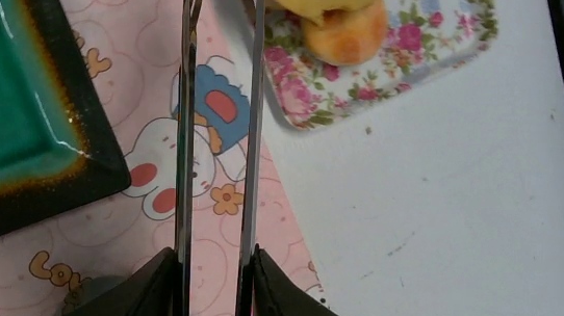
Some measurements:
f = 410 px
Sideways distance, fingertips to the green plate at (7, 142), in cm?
14.3cm left

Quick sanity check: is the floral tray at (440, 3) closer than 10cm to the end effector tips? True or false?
false

